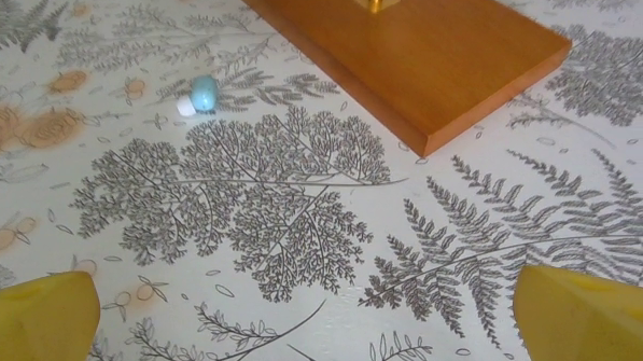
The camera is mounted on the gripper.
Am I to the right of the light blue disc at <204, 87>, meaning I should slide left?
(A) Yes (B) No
A
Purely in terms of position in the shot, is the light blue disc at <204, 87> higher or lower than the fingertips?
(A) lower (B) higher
B
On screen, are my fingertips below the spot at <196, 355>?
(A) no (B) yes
A
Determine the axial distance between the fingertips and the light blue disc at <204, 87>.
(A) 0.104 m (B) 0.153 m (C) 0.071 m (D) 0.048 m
B
